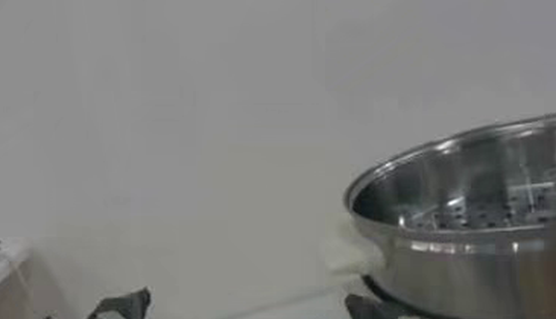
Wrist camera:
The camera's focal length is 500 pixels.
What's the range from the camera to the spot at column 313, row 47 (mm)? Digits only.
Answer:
701
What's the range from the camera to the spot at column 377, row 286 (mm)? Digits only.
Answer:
426
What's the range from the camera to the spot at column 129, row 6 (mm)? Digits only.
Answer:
684
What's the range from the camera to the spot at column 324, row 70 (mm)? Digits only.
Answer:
708
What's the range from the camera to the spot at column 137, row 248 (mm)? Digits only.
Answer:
747
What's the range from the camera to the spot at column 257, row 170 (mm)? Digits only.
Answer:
731
